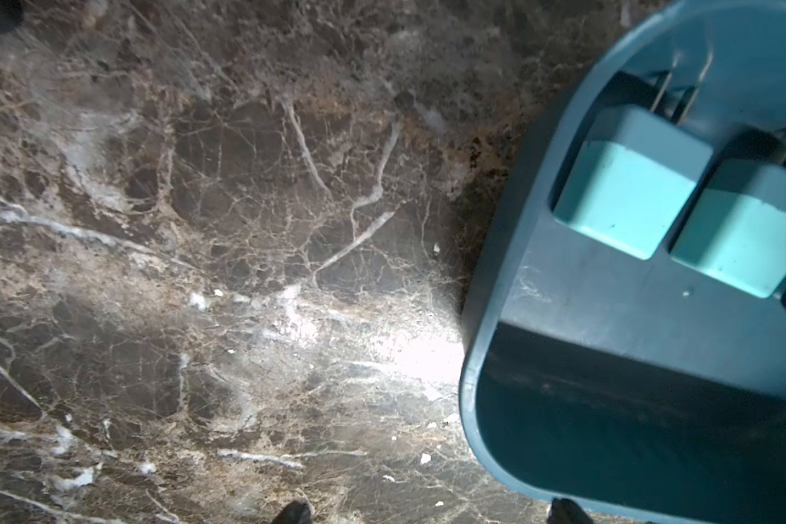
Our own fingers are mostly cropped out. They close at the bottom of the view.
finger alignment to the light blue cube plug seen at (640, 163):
7.9 cm right; 7.1 cm up.
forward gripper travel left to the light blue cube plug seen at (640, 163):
8.2 cm.
